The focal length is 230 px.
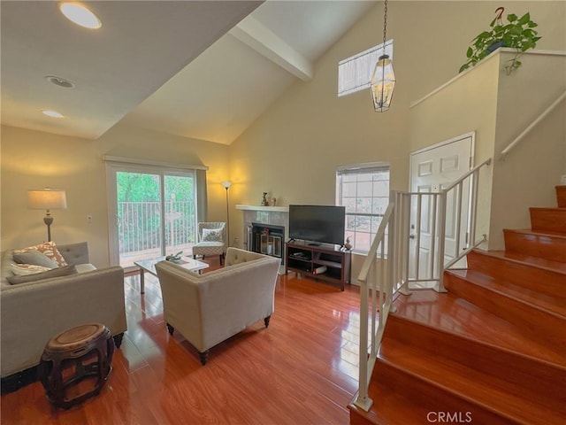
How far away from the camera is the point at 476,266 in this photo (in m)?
1.96

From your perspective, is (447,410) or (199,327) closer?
(447,410)

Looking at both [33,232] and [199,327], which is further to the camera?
[33,232]

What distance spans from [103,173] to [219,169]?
238cm

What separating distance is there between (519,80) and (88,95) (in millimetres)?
3875

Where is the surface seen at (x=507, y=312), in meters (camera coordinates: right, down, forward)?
(1.47, 0.66, 1.48)

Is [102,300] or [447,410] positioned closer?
[447,410]

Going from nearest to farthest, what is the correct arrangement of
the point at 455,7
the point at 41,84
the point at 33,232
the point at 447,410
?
the point at 447,410
the point at 41,84
the point at 455,7
the point at 33,232

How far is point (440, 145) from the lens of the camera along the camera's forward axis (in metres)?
2.47

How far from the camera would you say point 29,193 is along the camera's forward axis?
3.12 metres

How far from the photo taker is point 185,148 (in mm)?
5129

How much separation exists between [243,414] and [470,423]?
1288 mm

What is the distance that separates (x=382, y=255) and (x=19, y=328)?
256cm

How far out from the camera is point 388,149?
10.7ft

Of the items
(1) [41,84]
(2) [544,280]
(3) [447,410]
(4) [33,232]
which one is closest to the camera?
(3) [447,410]

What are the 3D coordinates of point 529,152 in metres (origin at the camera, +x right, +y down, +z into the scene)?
(2.11, -0.51, 1.94)

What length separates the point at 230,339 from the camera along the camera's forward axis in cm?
231

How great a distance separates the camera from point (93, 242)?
4.05 meters

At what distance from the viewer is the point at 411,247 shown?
2896mm

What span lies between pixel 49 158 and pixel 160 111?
1889 millimetres

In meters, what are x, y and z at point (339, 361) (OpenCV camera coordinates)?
(0.49, 1.30, 1.97)

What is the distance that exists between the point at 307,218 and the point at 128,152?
3634mm

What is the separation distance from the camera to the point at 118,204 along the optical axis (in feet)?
14.1
